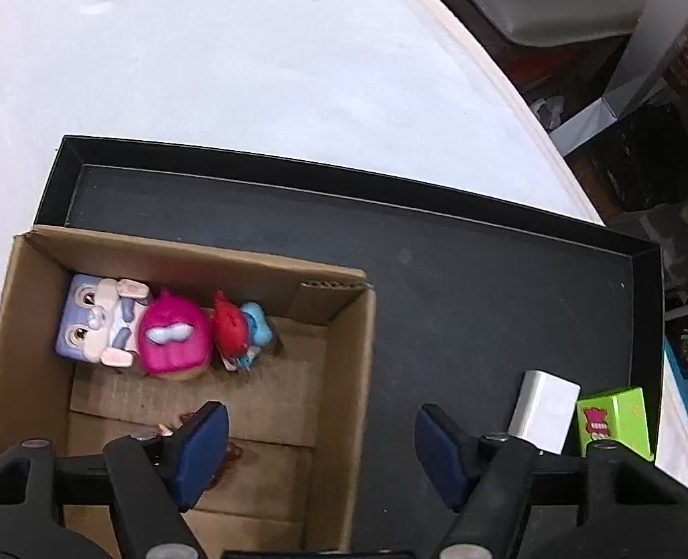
Range to the surface at x=319, y=399? (Unit: metres) Return JSON.
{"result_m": 0.272}
Say the depth of the surface at x=188, y=411. (Unit: metres) Return JSON.
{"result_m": 0.259}
Where along the depth axis is the surface at x=19, y=369, counting from the camera? (Unit: metres) Return JSON.
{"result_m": 0.187}
I want to know how far the surface at x=277, y=507 is from the camera. (Unit: metres) Return JSON.
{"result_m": 0.257}
Which is more close to camera, the surface at x=473, y=1 or the surface at x=228, y=541? Return JSON.
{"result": "surface at x=228, y=541"}
Depth estimate for the surface at x=118, y=304, please. (Unit: metres) Return JSON.
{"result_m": 0.229}
need distance the surface at x=319, y=399 to the surface at x=188, y=411
(Unit: metres) Return JSON.
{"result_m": 0.074}
